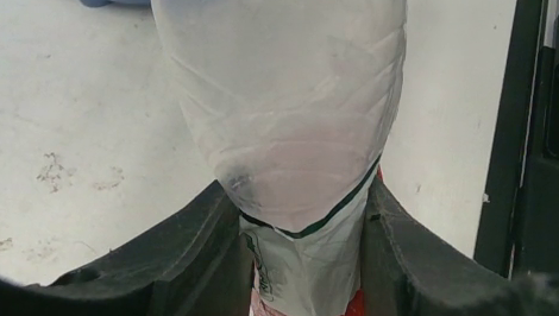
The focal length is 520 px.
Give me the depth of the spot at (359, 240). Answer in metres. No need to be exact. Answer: 0.12
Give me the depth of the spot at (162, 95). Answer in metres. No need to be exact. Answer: 0.48
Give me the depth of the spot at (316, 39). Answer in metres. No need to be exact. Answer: 0.10
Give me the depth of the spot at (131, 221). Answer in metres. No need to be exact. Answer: 0.42
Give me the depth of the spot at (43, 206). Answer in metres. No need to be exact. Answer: 0.43
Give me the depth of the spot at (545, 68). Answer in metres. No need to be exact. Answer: 0.50
